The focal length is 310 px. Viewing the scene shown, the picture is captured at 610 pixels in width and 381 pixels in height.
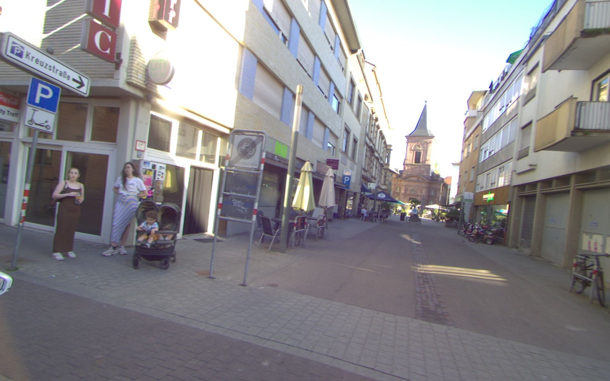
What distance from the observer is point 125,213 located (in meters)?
6.10

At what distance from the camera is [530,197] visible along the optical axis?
18139mm

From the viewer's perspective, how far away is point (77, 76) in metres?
5.32

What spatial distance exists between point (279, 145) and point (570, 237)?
39.1 ft

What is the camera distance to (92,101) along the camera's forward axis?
7.04 meters

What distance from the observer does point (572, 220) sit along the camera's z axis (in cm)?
1240

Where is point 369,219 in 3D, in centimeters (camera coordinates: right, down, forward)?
(598, 186, 2998)

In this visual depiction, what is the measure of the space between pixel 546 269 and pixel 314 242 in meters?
9.00

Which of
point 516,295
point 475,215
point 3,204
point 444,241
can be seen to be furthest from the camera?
point 475,215

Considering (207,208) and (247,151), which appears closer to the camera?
(247,151)

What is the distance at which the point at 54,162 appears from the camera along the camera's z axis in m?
20.7

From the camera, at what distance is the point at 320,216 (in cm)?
1327

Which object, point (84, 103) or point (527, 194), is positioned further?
point (527, 194)

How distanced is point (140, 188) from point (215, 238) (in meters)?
3.51

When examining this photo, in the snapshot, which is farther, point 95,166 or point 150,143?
point 95,166

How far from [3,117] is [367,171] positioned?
1334 inches

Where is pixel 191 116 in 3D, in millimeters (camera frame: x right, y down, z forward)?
(-2903, -2001, 7894)

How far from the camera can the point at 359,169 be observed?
31429 mm

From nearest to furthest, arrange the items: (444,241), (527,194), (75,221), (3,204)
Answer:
(75,221) < (3,204) < (527,194) < (444,241)

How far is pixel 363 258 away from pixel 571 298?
502 centimetres

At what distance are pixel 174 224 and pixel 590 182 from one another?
47.4 feet

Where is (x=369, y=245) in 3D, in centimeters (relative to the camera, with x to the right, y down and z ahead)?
(257, 181, 1268)

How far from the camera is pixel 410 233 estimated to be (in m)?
22.3
